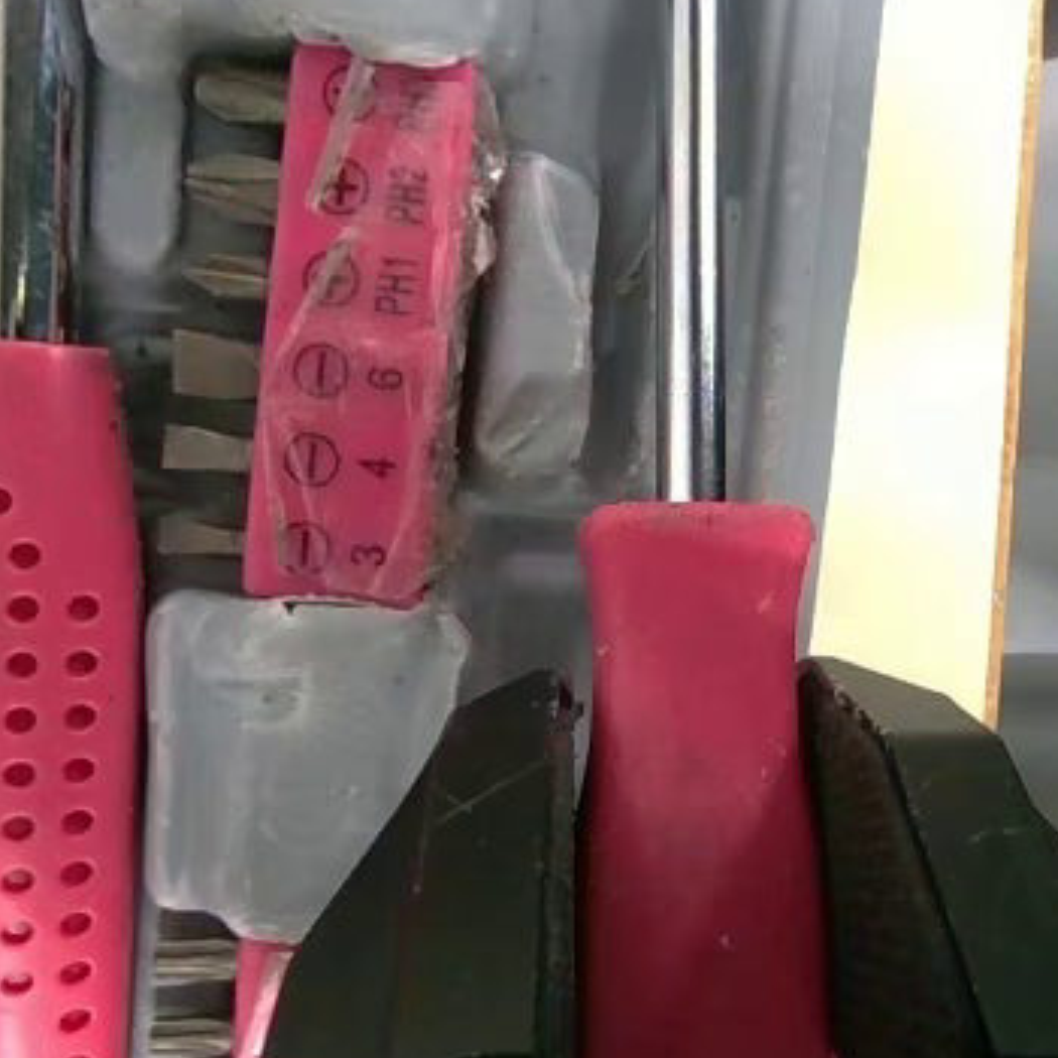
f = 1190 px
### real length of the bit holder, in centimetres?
4.6cm

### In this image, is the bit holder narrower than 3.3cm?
yep

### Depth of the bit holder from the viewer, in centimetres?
10.3cm

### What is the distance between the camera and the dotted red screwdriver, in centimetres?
9.6cm

